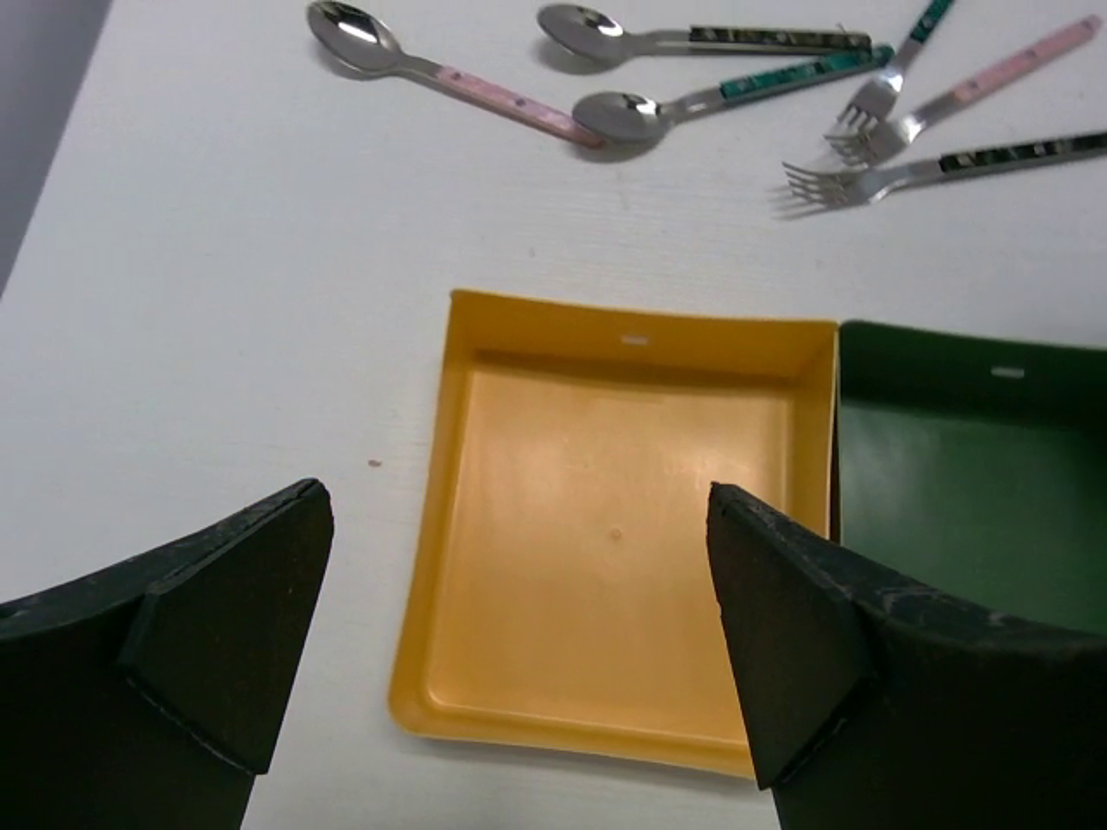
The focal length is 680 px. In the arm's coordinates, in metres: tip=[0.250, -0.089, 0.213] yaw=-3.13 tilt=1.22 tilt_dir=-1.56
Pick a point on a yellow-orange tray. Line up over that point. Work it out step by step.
Yellow-orange tray: pixel (563, 630)
Spot straight below the gripper: (535, 588)
Gap right in the picture ≈ 0.014 m
Gap up in the picture ≈ -0.020 m
Picture right, in the arm's axes = (cos(yaw), sin(yaw)) = (cos(-3.13), sin(-3.13)) = (-1.000, -0.012)
Picture up, in the arm's axes = (-sin(yaw), cos(yaw)) = (0.012, -1.000)
Move = gap right * picture right + gap up * picture up = 0.014 * (-1.000, -0.012) + (-0.020) * (0.012, -1.000) = (-0.014, 0.020) m
Goal = tip + move = (0.250, -0.089) + (-0.014, 0.020) = (0.236, -0.069) m
Distance to move = sqrt((-0.014)^2 + 0.020^2) = 0.024 m
Lined up before moving (within 0.02 m)? 0.024 >= 0.02, so no
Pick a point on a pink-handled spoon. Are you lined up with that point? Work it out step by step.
Pink-handled spoon: pixel (351, 33)
Spot straight below the gripper: (535, 588)
Gap right in the picture ≈ -0.119 m
Gap up in the picture ≈ 0.340 m
Picture right, in the arm's axes = (cos(yaw), sin(yaw)) = (cos(-3.13), sin(-3.13)) = (-1.000, -0.012)
Picture up, in the arm's axes = (-sin(yaw), cos(yaw)) = (0.012, -1.000)
Move = gap right * picture right + gap up * picture up = -0.119 * (-1.000, -0.012) + 0.340 * (0.012, -1.000) = (0.123, -0.339) m
Goal = tip + move = (0.250, -0.089) + (0.123, -0.339) = (0.373, -0.428) m
Distance to move = sqrt(0.123^2 + (-0.339)^2) = 0.361 m
Lined up (within 0.02 m)? 0.361 >= 0.02, so no
